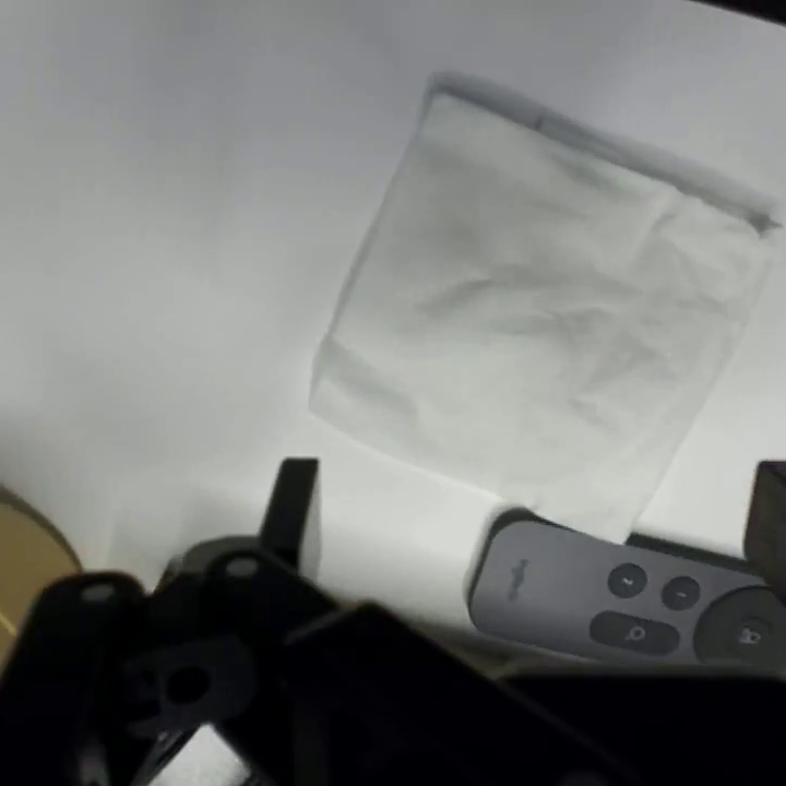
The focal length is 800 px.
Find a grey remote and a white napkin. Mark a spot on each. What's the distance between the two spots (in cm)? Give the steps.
Grey remote: at (639, 602), depth ≈ 27.9 cm
White napkin: at (556, 282), depth ≈ 25.0 cm
Difference across the image ≈ 11.3 cm
Depth difference = 27.9 - 25.0 = 2.9 cm
Straight-line distance = √(difference across the image² + depth difference²) = √(11.3² + 2.9²) = 11.7 cm
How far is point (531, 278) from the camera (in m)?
0.249
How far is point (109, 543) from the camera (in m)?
0.274
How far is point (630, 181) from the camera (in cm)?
24.1
